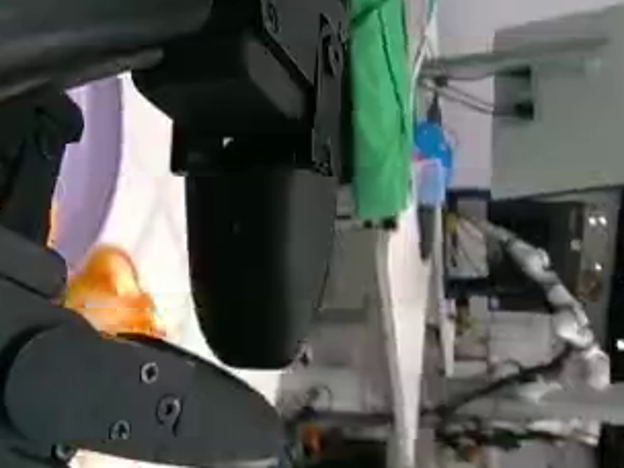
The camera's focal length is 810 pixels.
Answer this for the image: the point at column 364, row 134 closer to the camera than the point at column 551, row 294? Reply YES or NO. YES
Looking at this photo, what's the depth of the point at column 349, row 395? 2.56 meters
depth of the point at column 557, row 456 5.28 meters
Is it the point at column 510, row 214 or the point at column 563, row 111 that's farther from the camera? The point at column 510, row 214
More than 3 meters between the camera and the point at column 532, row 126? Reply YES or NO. NO
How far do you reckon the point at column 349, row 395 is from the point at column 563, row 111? 1.30 meters
